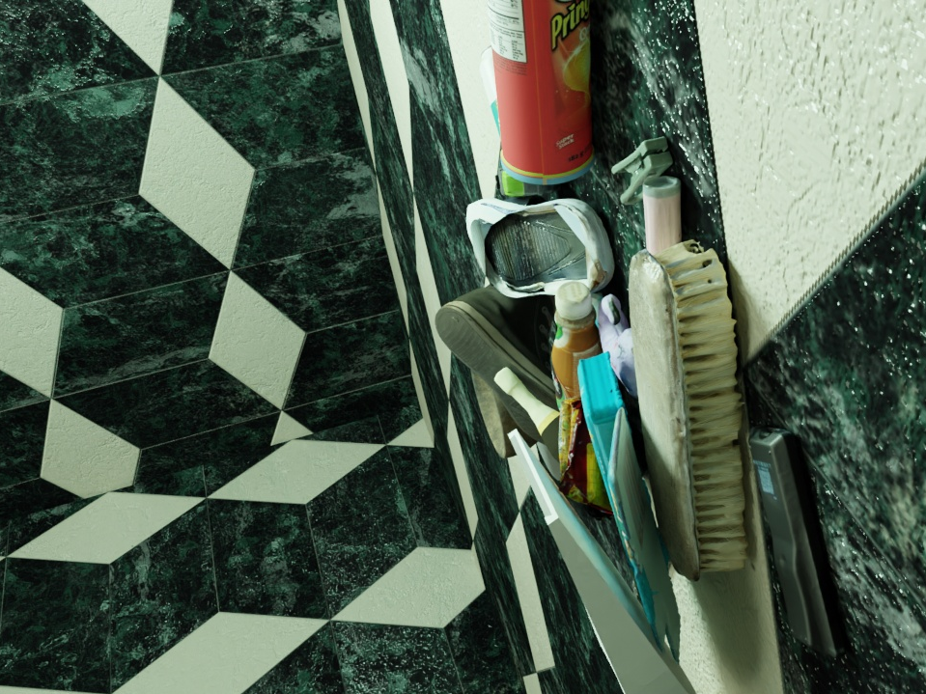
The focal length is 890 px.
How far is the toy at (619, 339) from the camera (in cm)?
76.8
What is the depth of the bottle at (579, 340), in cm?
84.5
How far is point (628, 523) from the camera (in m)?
0.695
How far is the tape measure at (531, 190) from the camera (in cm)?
87.4
